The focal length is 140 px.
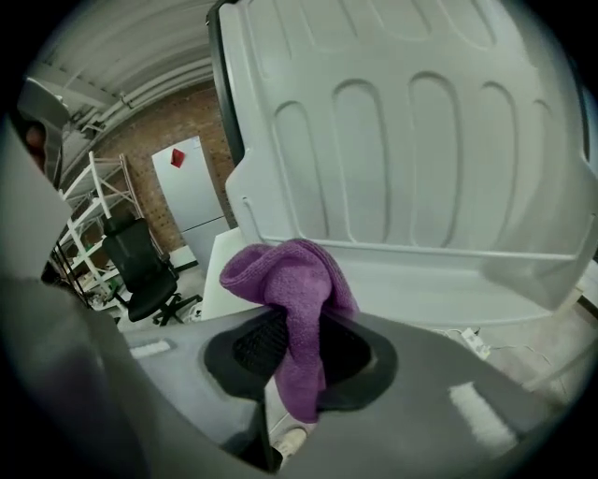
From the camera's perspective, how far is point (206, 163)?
3.367 feet

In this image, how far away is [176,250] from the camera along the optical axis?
1.625 meters

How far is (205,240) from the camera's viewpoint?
1255 mm

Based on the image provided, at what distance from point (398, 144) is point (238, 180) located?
0.433ft

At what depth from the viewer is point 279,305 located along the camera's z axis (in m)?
0.091

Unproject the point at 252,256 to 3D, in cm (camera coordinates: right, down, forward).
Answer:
(-4.0, 1.6, 10.8)

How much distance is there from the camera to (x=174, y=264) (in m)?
1.665

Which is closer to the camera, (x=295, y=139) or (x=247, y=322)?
(x=247, y=322)

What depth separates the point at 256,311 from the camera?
3.40 inches

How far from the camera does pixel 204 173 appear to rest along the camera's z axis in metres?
1.021

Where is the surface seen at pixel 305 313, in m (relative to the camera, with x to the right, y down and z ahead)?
(0.001, 0.052, 0.088)

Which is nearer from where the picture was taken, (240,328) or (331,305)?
(240,328)

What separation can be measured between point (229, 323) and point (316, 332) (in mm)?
58

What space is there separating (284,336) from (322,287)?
0.156ft

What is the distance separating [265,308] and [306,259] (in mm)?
45

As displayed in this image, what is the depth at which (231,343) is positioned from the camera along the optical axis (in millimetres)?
52

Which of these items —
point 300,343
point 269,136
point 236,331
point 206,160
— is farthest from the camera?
point 206,160

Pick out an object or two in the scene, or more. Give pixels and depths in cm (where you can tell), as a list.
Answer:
- black office chair (140, 266)
- cloth (293, 297): 9.1 cm
